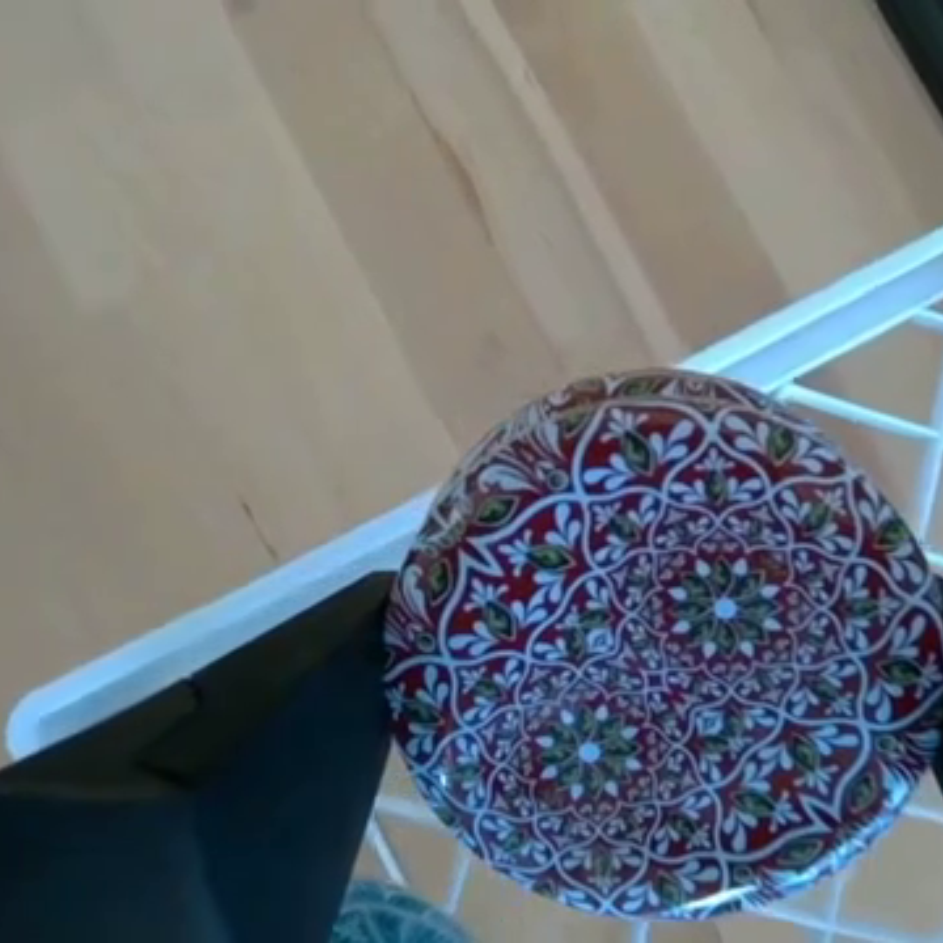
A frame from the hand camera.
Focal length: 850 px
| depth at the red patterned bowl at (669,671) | 0.09 meters. |
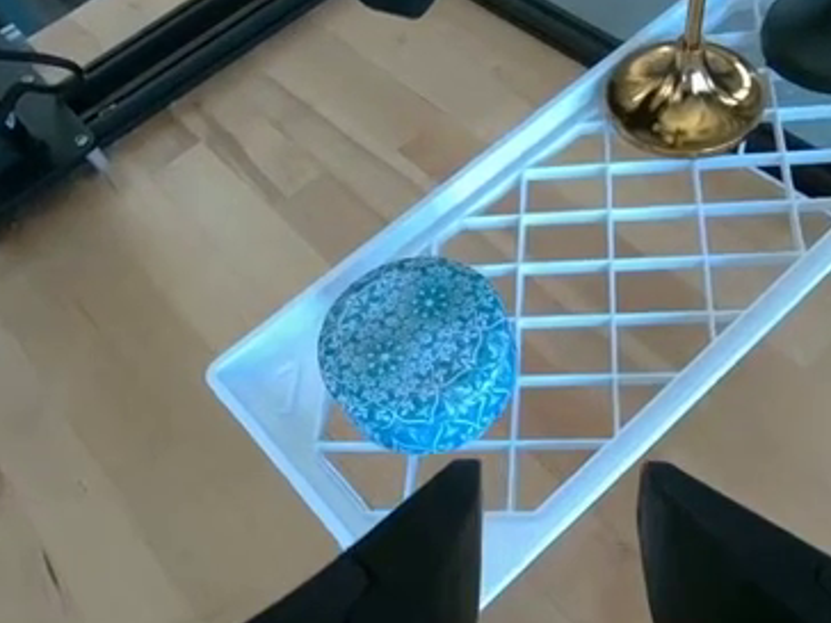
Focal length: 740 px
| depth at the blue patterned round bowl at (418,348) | 0.23 meters. |
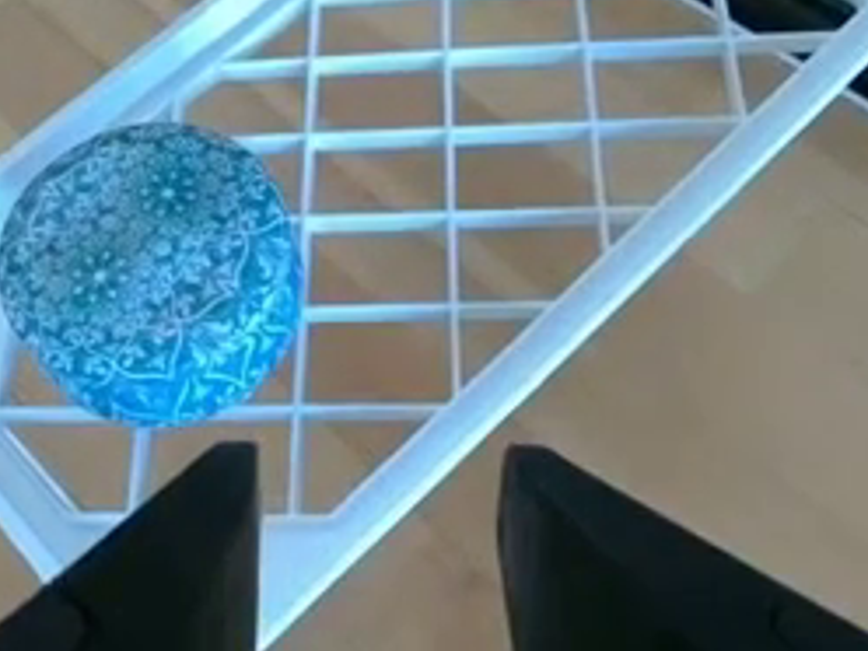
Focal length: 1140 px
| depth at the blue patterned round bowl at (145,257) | 0.23 meters. |
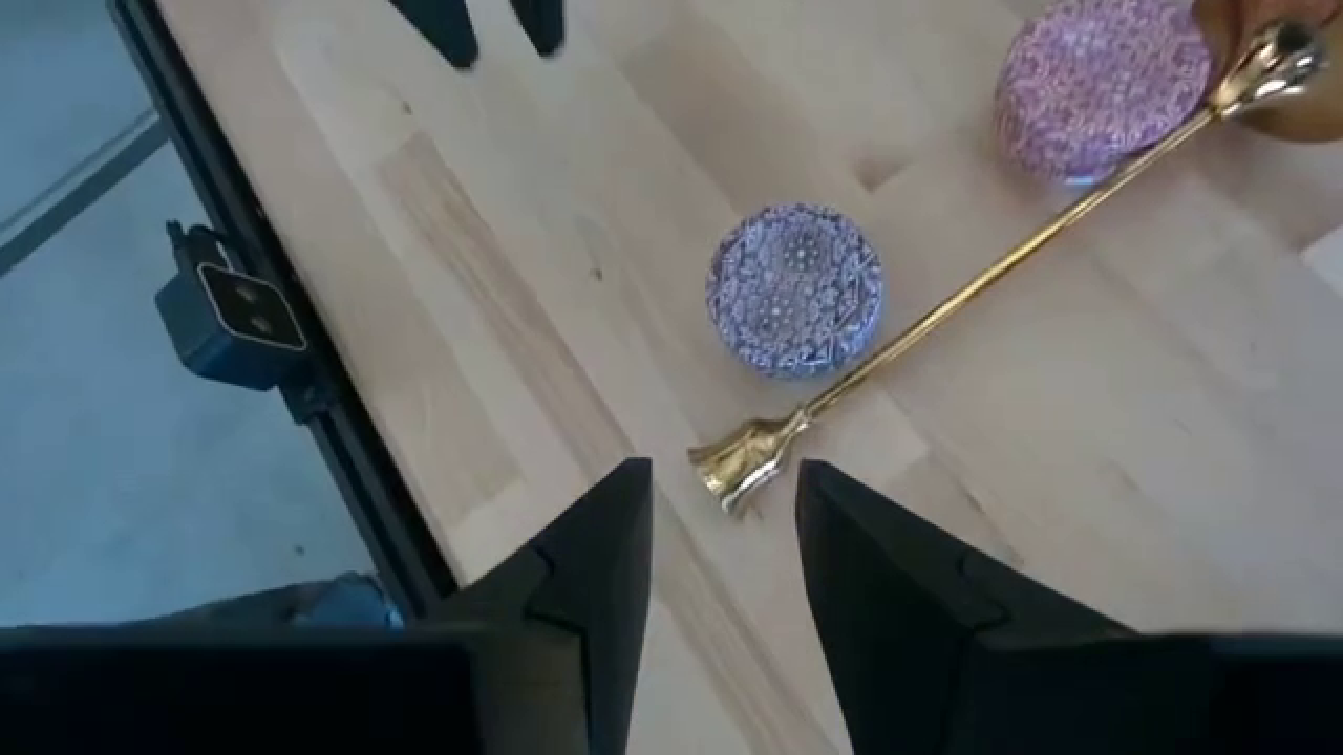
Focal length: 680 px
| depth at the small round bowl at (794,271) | 0.24 meters. |
